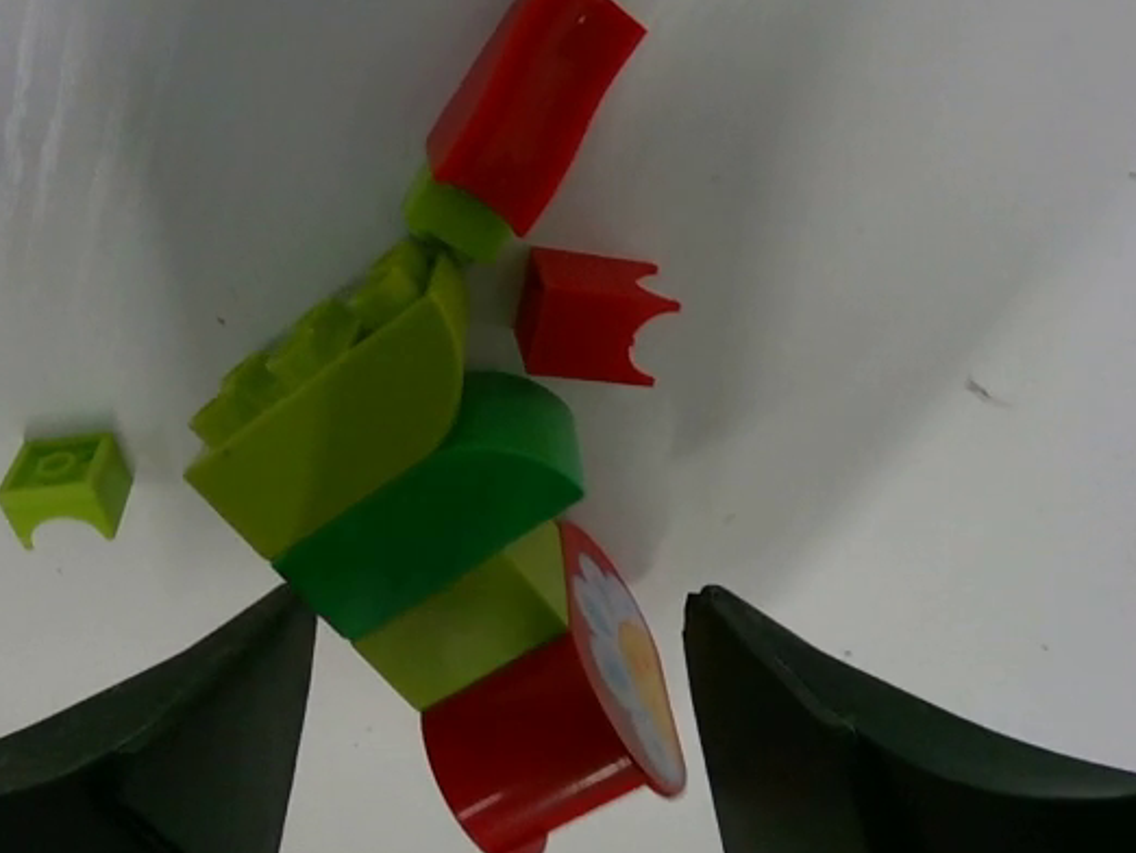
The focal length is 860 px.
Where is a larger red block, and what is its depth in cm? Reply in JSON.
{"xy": [503, 142], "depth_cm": 11.8}
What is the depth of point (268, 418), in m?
0.12
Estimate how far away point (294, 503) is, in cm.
12.7
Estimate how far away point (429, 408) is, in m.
0.12
